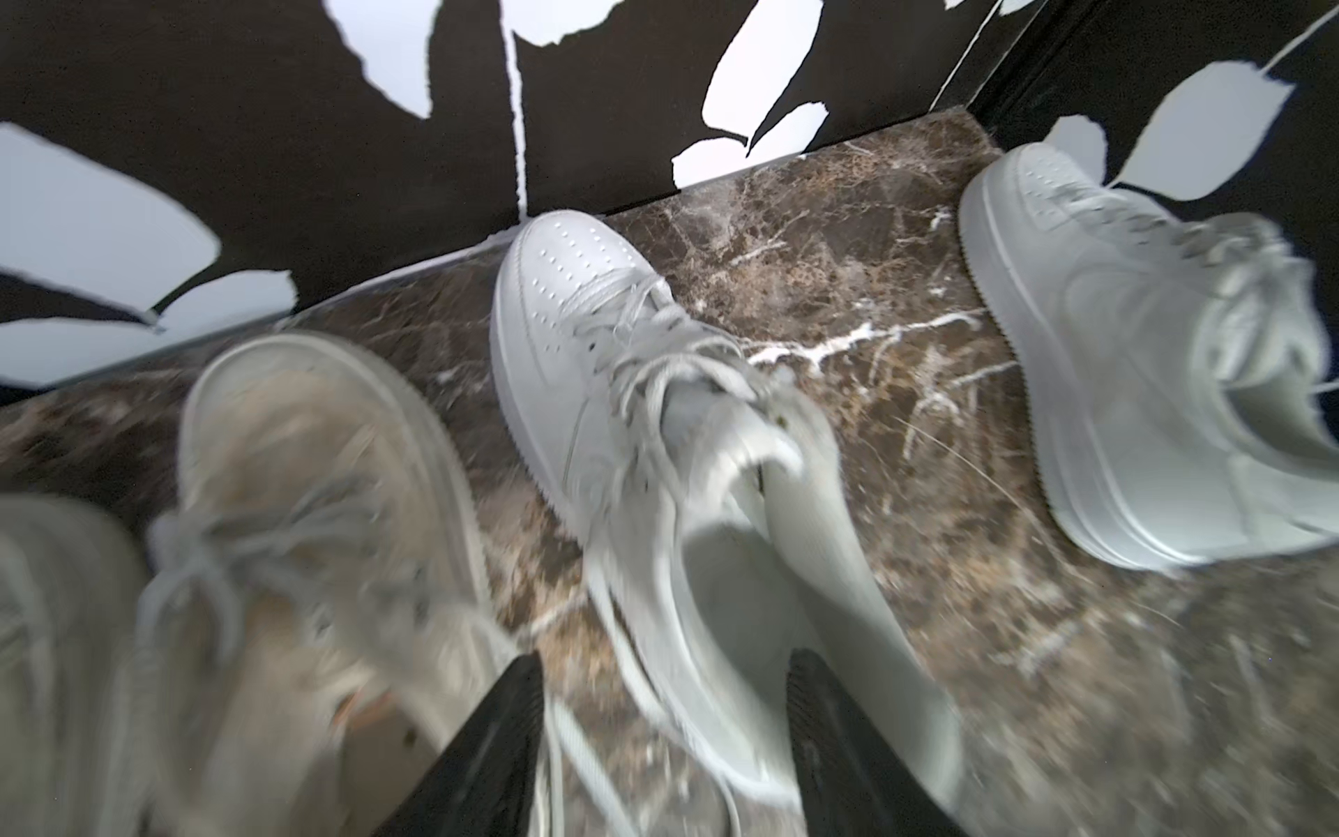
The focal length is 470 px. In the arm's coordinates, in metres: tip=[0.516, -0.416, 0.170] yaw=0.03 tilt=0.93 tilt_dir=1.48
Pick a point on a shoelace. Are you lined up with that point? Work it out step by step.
Shoelace: pixel (211, 562)
Spot straight below the gripper: (613, 661)
Offset right in the image ≈ -0.125 m
Offset up in the image ≈ 0.027 m
Image right, in the arm's axes = (cos(yaw), sin(yaw)) = (cos(0.03), sin(0.03)) = (1.000, 0.030)
Image up, in the arm's axes = (-sin(yaw), cos(yaw)) = (-0.030, 1.000)
Move = offset right × image right + offset up × image up = -0.125 × (1.000, 0.030) + 0.027 × (-0.030, 1.000) = (-0.126, 0.023) m
Target = tip + move = (0.516, -0.416) + (-0.126, 0.023) = (0.390, -0.393) m
Length of the move = √((-0.126)² + 0.023²) = 0.128 m
Lined up (within 0.02 m)? 0.128 ≥ 0.02, so no
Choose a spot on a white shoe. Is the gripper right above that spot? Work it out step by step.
White shoe: pixel (1160, 323)
Spot straight below the gripper: (613, 661)
Offset right in the image ≈ 0.264 m
Offset up in the image ≈ 0.140 m
Image right, in the arm's axes = (cos(yaw), sin(yaw)) = (cos(0.03), sin(0.03)) = (1.000, 0.030)
Image up, in the arm's axes = (-sin(yaw), cos(yaw)) = (-0.030, 1.000)
Move = offset right × image right + offset up × image up = 0.264 × (1.000, 0.030) + 0.140 × (-0.030, 1.000) = (0.260, 0.148) m
Target = tip + move = (0.516, -0.416) + (0.260, 0.148) = (0.776, -0.268) m
Length of the move = √(0.260² + 0.148²) = 0.299 m
Lined up (within 0.02 m)? 0.299 ≥ 0.02, so no
